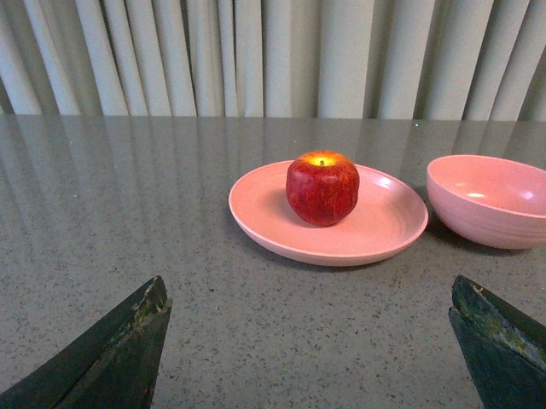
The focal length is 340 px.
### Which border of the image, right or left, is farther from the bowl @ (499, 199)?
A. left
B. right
A.

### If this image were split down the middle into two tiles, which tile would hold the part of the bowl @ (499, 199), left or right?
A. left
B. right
B.

